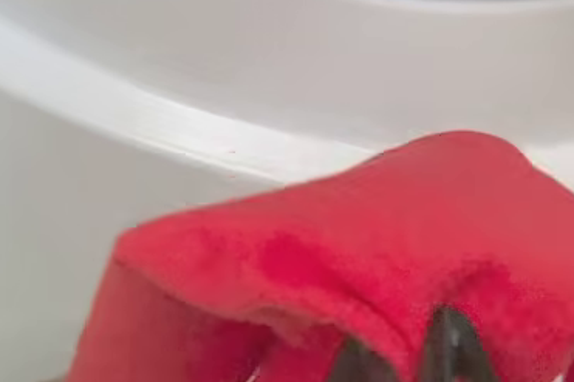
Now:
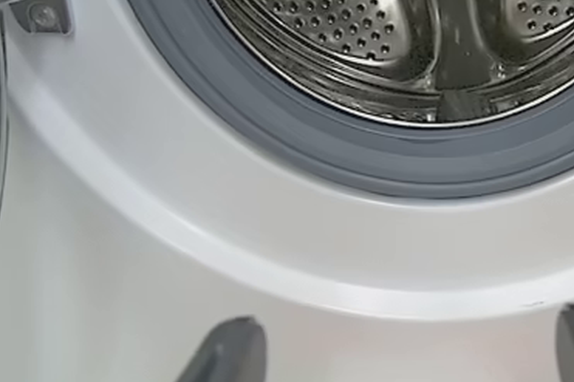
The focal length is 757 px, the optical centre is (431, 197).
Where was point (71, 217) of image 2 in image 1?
out of view
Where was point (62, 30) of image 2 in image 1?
out of view
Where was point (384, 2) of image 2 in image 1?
out of view
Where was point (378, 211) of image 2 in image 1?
out of view
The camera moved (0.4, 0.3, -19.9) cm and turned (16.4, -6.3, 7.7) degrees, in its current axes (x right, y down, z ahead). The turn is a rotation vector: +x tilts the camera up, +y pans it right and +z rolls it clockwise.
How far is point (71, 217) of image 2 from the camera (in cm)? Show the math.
Match in image 1: out of view, so can't triangulate
Depth ≈ 41.3 cm
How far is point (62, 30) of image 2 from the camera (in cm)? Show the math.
Match in image 1: out of view, so can't triangulate
Depth ≈ 37.2 cm
